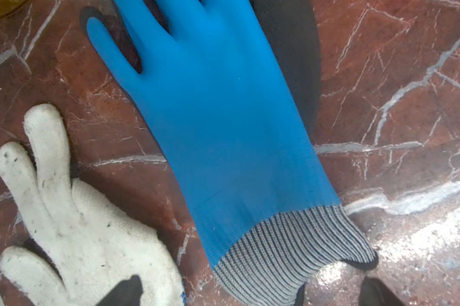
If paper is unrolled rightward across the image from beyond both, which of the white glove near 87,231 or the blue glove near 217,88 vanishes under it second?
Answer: The blue glove.
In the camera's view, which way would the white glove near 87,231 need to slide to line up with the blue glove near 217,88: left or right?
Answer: Right.
